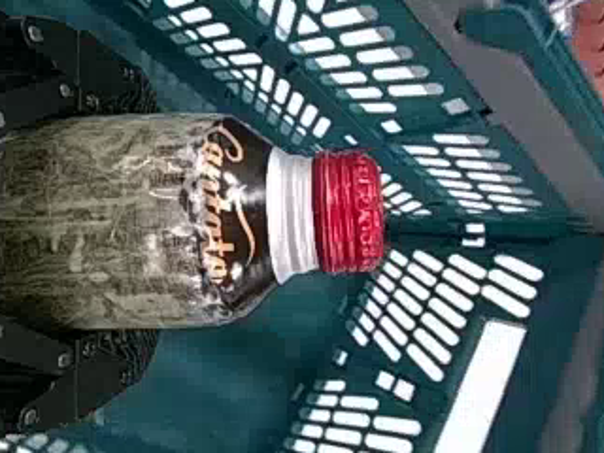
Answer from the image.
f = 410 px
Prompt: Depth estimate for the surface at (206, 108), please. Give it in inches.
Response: About 13.7in.

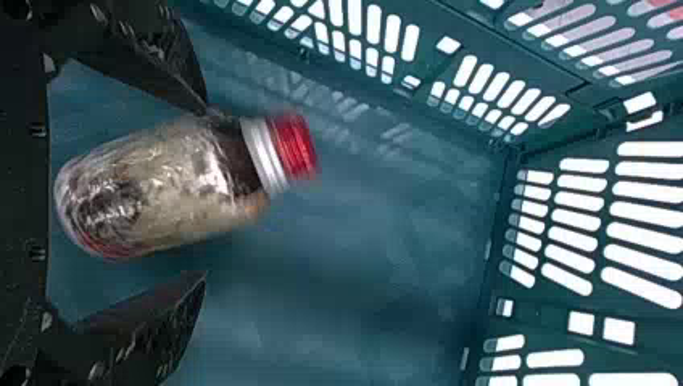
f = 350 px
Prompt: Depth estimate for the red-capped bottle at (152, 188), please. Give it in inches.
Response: About 6.6in.

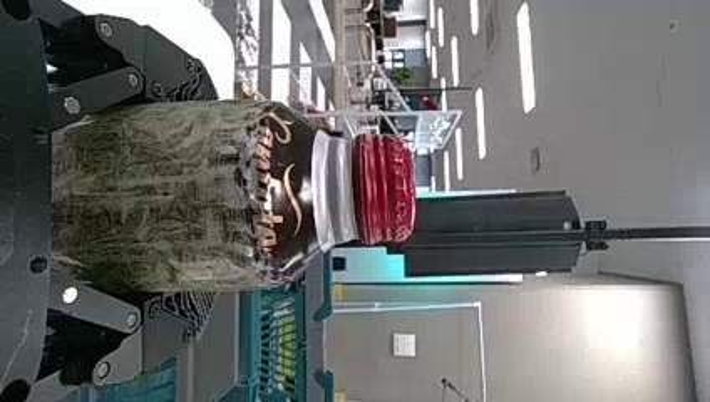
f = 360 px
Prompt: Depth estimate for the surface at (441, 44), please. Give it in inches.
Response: About 269.1in.

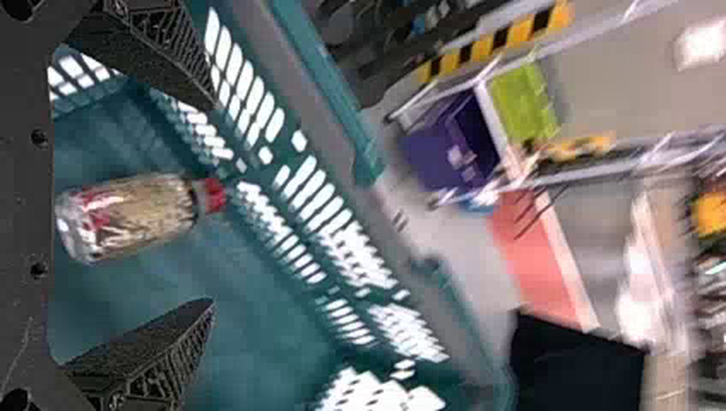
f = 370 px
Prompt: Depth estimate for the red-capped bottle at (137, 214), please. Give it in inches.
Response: About 12.4in.

